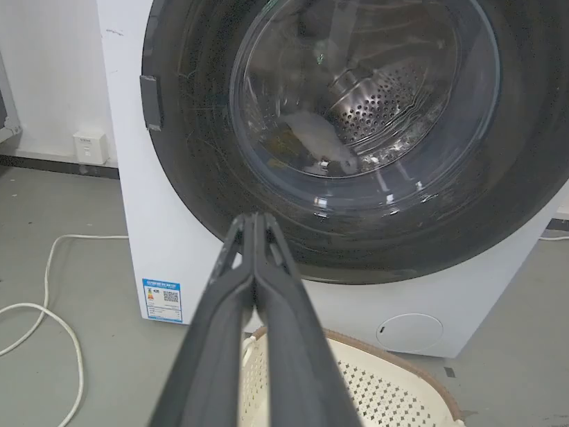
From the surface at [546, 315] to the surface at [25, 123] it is 1583 mm.
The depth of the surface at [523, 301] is 867 mm.
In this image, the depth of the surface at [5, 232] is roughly 852 mm.
